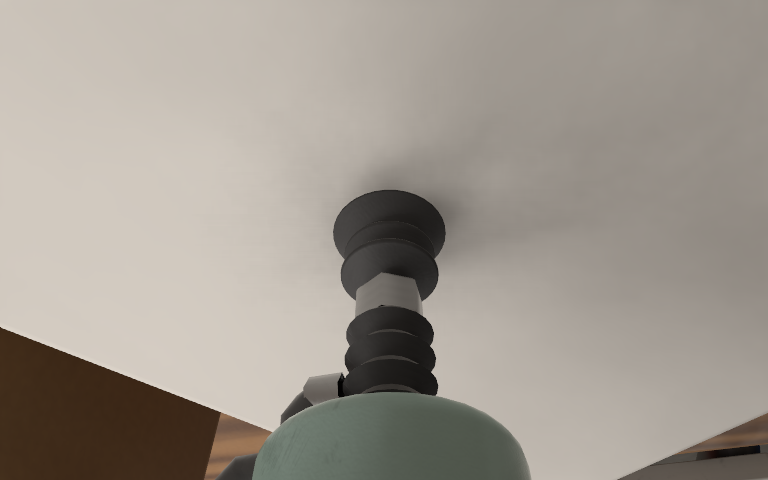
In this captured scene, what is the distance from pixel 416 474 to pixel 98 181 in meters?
0.09

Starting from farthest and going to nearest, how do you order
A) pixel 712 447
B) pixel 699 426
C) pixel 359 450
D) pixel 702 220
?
pixel 712 447
pixel 699 426
pixel 702 220
pixel 359 450

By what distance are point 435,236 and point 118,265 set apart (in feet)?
0.24

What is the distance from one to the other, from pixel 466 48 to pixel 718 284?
8.8 cm

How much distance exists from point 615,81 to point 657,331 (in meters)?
0.07

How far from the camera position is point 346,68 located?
0.324 ft

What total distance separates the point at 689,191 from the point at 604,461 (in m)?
0.11

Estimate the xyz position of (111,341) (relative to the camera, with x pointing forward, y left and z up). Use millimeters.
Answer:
(149, 73, -27)

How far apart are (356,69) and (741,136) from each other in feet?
0.25

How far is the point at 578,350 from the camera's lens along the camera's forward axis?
0.495 ft

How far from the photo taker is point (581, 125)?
0.348 feet

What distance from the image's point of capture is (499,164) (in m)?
0.11

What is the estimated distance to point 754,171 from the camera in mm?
113

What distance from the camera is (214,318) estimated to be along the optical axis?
0.468 ft

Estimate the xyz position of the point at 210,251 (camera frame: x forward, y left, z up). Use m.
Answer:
(0.127, 0.040, -0.003)

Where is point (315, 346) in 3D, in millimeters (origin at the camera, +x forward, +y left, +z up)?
(150, 18, -29)

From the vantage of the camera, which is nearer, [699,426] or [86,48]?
[86,48]

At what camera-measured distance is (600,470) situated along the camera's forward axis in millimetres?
194

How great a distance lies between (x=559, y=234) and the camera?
0.407ft

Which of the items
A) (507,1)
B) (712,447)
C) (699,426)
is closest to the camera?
(507,1)

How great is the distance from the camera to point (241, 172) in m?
0.11

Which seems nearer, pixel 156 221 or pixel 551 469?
pixel 156 221

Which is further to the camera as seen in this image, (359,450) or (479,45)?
(479,45)
